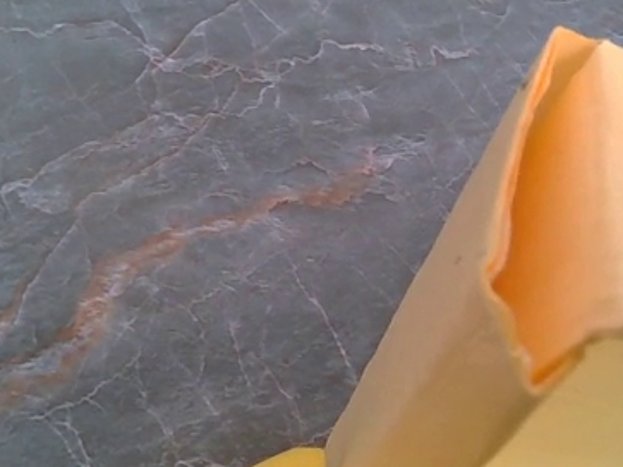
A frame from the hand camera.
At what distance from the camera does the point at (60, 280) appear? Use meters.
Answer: 0.140 metres.
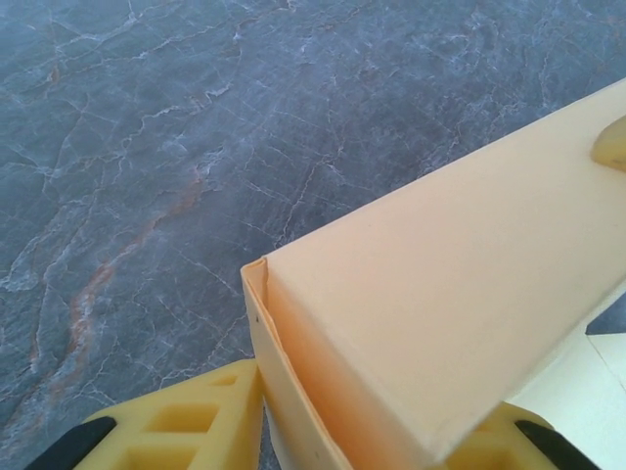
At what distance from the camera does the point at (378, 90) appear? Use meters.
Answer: 0.226 metres.
